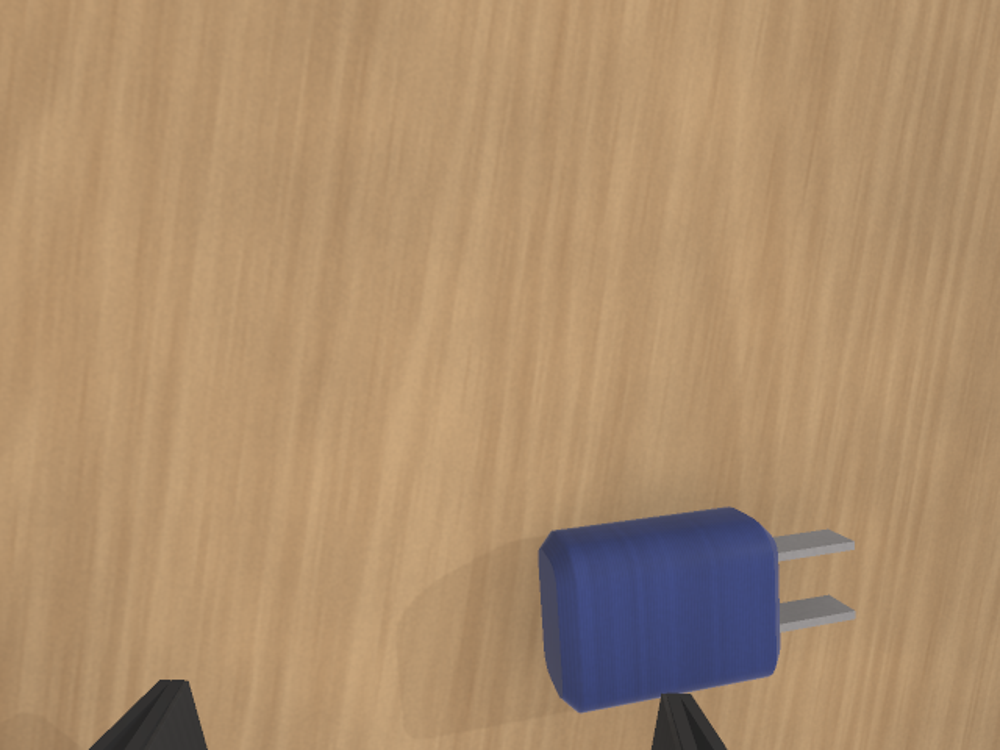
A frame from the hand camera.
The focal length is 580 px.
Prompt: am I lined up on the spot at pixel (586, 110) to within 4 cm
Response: Nope

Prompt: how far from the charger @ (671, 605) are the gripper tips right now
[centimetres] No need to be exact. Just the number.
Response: 4

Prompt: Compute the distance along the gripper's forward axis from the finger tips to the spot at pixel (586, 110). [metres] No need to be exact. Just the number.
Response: 0.05

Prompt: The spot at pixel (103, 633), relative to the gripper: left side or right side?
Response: left

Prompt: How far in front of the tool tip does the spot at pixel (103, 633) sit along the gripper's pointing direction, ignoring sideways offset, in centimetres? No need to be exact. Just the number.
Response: 1

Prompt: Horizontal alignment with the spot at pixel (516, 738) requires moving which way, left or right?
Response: right

